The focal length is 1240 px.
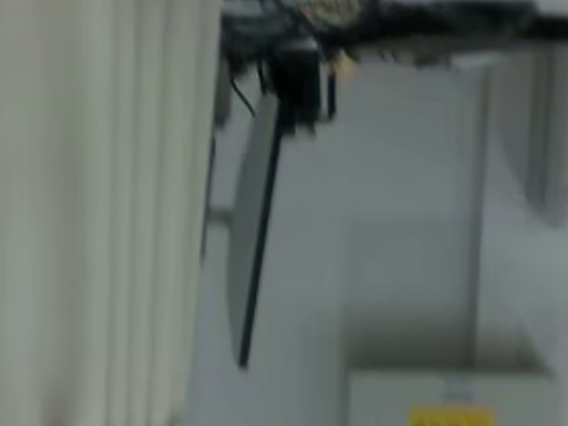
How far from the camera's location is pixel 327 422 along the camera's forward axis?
2.94 metres

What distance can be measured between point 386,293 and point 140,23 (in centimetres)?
219.3

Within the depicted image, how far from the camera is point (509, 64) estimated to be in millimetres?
2851

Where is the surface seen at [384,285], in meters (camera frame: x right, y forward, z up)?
(0.231, 2.909, -0.169)

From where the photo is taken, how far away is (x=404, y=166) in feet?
9.47

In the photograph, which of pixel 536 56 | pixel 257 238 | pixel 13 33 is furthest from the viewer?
pixel 536 56

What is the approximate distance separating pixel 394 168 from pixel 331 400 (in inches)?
22.12

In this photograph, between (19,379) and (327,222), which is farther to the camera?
(327,222)

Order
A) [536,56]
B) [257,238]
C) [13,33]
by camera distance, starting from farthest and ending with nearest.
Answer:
[536,56], [257,238], [13,33]

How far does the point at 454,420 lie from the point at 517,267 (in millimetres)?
377

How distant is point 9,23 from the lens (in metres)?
0.74

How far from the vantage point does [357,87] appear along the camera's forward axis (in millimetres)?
2883

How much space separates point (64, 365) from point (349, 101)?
2.18 meters

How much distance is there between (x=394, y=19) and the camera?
1.67 metres

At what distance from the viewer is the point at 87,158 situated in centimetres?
74.1

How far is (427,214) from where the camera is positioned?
113.74 inches

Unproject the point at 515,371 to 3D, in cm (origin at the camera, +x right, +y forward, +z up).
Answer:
(52.2, 287.9, -36.2)

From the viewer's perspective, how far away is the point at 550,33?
1.74 m

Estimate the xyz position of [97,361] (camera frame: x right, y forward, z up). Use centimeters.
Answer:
(-11.5, 76.1, -9.2)

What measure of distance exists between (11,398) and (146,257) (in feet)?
0.40

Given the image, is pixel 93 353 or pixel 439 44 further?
pixel 439 44

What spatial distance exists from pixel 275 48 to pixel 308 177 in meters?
0.99
